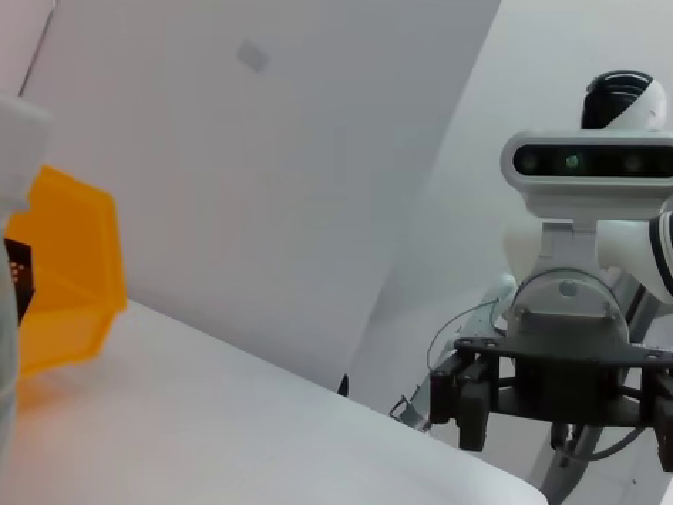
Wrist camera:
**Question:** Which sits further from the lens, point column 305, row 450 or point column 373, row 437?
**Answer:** Point column 373, row 437.

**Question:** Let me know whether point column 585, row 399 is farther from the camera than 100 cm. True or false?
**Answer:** False.

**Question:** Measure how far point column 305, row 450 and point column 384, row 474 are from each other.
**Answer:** 6.2 cm.

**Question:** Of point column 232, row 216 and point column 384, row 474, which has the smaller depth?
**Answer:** Point column 384, row 474.

